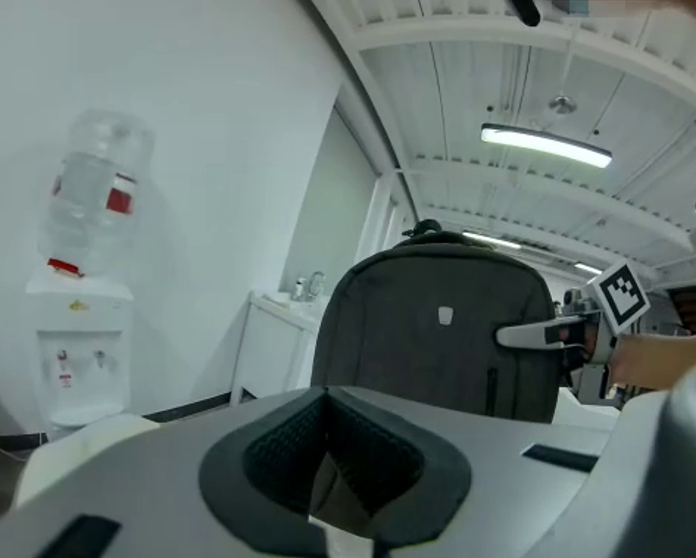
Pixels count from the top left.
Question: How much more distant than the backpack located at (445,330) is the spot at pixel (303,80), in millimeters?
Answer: Approximately 892mm.

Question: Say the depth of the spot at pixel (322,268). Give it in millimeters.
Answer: Approximately 2286mm.

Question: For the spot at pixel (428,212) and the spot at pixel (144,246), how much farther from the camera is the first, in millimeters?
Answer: Approximately 3886mm.

